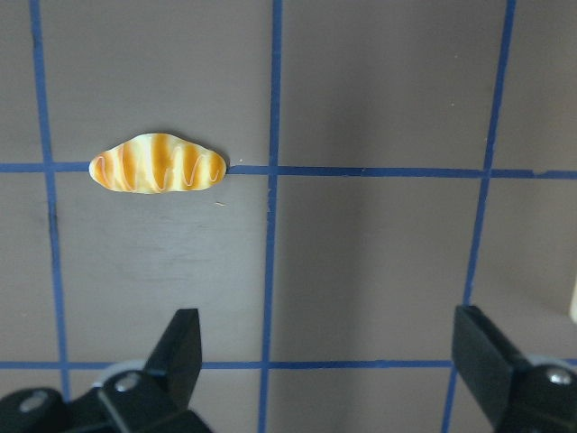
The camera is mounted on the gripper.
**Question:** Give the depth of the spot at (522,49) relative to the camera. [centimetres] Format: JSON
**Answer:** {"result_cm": 44.1}

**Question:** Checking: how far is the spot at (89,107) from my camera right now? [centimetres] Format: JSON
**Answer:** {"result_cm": 43.5}

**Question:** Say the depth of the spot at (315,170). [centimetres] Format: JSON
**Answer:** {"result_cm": 46.2}

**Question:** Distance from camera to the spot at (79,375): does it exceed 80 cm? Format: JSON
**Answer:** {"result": false}

